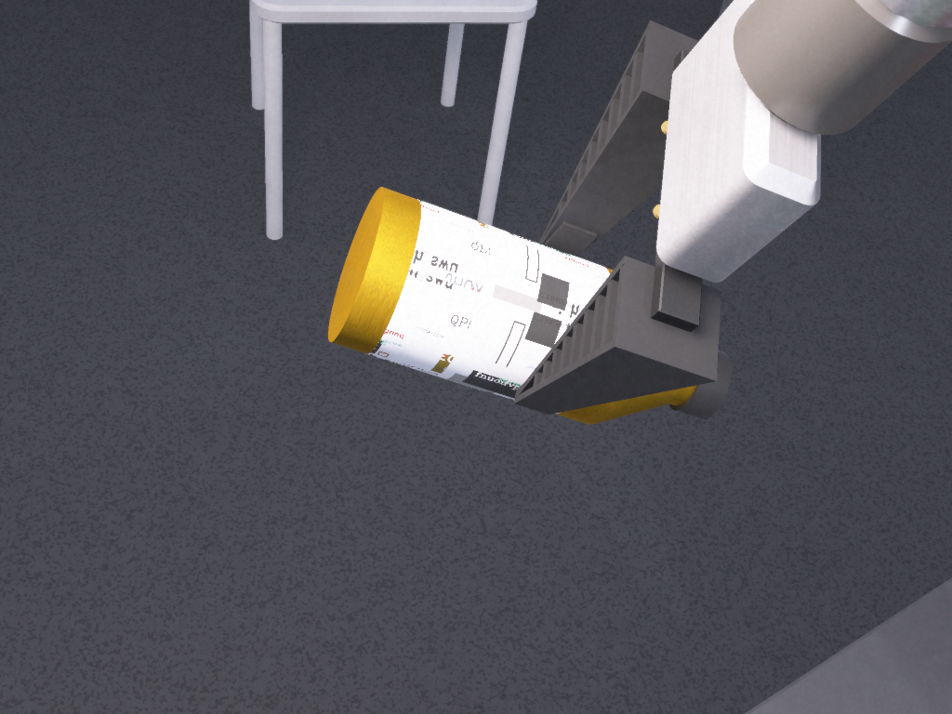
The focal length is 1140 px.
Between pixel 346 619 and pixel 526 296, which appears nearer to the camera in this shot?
pixel 526 296

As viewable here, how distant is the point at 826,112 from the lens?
301 millimetres

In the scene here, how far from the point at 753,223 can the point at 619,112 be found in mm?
104

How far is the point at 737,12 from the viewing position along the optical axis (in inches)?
13.42

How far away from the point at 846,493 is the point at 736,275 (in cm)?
48.8

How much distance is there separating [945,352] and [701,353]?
1.84 m

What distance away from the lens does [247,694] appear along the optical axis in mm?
1441

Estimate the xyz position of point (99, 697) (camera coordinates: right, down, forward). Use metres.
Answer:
(-0.467, 0.422, 1.415)

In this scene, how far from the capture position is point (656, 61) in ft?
1.29

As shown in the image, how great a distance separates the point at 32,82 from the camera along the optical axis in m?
2.22

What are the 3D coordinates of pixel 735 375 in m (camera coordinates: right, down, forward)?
(0.437, 0.030, 1.921)

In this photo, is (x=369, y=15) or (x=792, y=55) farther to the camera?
(x=369, y=15)

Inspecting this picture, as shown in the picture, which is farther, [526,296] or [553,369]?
[526,296]

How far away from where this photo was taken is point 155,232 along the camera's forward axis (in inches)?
78.00

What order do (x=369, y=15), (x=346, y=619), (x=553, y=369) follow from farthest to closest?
1. (x=369, y=15)
2. (x=346, y=619)
3. (x=553, y=369)

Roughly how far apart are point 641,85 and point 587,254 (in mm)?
1701

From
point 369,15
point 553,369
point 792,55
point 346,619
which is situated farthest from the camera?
point 369,15

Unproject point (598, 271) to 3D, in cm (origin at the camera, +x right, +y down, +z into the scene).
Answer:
(4.9, -3.4, 45.3)

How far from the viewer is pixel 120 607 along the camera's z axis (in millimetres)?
1499

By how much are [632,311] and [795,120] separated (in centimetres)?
7.4

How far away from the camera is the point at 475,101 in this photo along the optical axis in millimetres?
2357

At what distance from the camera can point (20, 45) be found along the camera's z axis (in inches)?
90.46

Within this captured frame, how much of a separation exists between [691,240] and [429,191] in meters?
1.84
